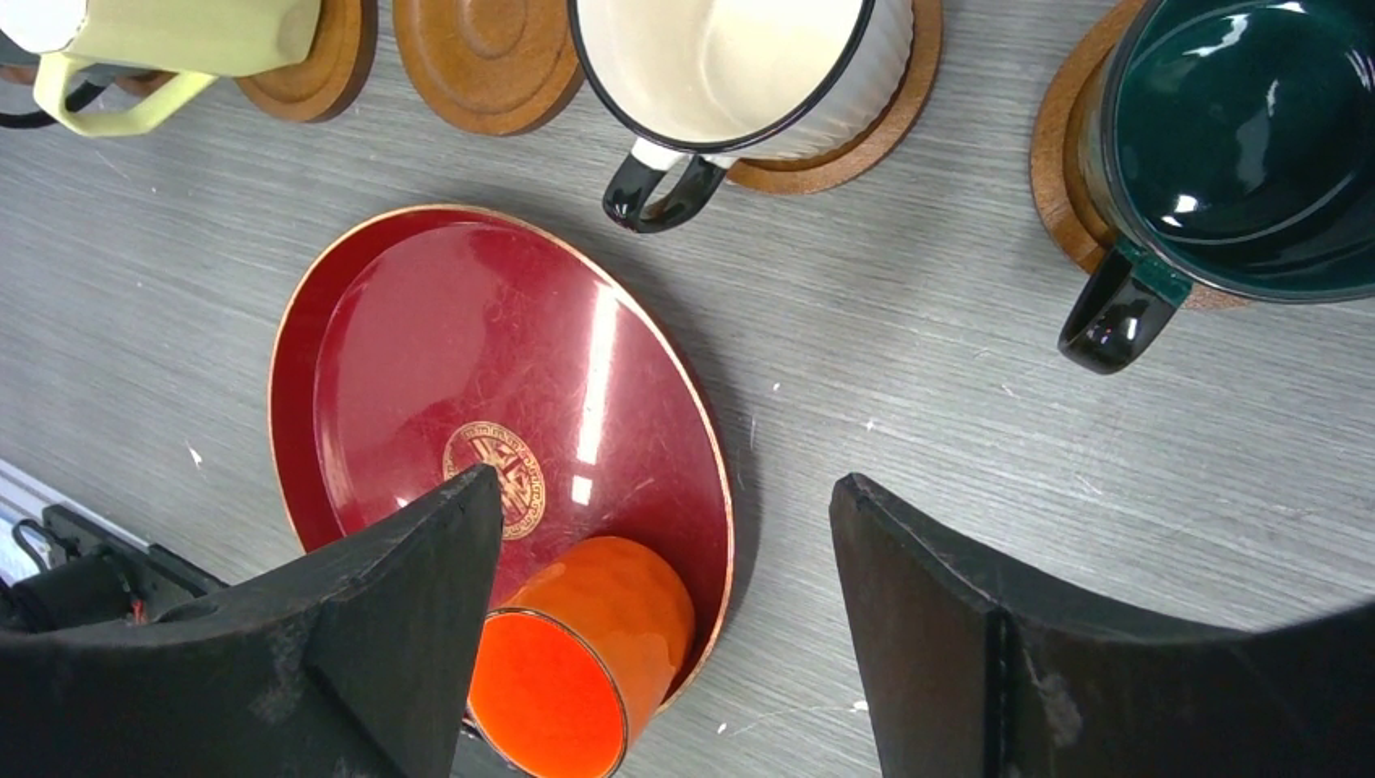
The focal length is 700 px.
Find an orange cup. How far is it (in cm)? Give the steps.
Location: (584, 644)
Edges: (503, 604), (657, 707)
Size in pixels = sqrt((657 - 503)^2 + (707 - 604)^2) = 185 px
Physical size ≈ 8.1 cm
Distance = focal length * physical size / size in pixels = 700 * 8.1 / 185 = 30.6 cm
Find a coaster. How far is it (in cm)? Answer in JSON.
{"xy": [488, 57], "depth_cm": 32.4}
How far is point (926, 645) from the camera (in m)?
0.092
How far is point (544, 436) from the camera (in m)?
0.372
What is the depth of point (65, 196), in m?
0.496
